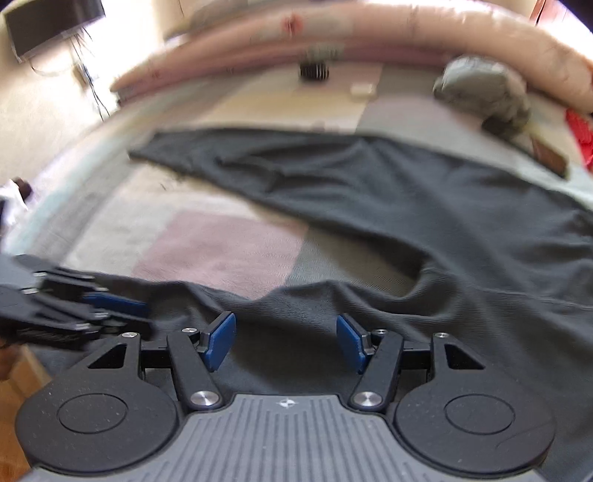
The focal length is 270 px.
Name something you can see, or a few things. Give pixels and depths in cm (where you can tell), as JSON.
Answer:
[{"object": "cream wall", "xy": [44, 96]}, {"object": "dark screen", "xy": [51, 22]}, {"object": "bed", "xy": [230, 252], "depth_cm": 26.0}]

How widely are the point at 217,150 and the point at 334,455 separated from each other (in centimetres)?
42.3

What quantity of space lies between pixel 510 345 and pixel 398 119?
354 millimetres

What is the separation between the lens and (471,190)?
0.24m

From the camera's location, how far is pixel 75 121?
48.68 inches

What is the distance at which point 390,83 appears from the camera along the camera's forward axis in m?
0.49

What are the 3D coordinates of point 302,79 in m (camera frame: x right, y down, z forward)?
(0.038, -0.412, 0.555)

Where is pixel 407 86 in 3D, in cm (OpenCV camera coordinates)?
(25.4, -35.4, 46.5)

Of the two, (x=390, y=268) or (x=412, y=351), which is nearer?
(x=412, y=351)

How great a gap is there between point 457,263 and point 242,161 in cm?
28.3

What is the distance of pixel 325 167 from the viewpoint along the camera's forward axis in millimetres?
310

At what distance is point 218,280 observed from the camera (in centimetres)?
24.1

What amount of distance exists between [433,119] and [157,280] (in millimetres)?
448

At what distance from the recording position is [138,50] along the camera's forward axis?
1.45m

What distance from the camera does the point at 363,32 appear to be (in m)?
0.51

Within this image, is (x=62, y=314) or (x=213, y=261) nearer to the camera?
(x=62, y=314)

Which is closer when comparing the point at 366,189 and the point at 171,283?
the point at 171,283

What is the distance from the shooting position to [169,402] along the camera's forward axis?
0.173 feet
